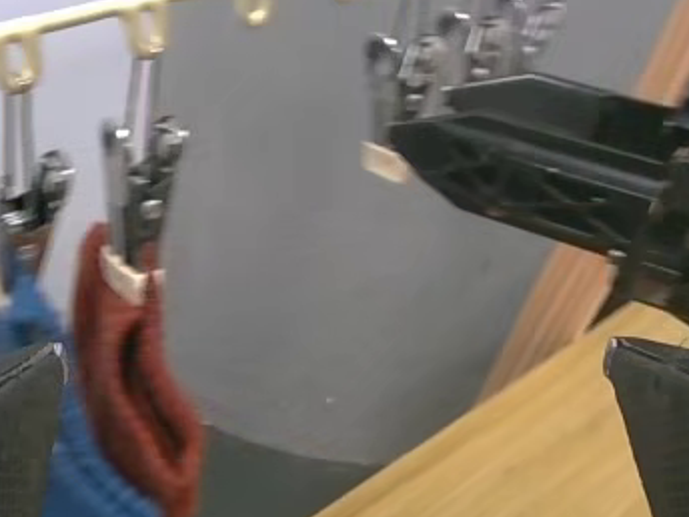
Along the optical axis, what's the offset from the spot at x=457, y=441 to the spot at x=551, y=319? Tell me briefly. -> That's about 140 mm.
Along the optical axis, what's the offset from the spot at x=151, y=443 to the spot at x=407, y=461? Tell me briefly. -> That's about 185 mm.
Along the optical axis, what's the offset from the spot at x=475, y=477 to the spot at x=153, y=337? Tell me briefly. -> That's about -198 mm.
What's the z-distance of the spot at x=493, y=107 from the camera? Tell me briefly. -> It's roughly 213 mm from the lens.
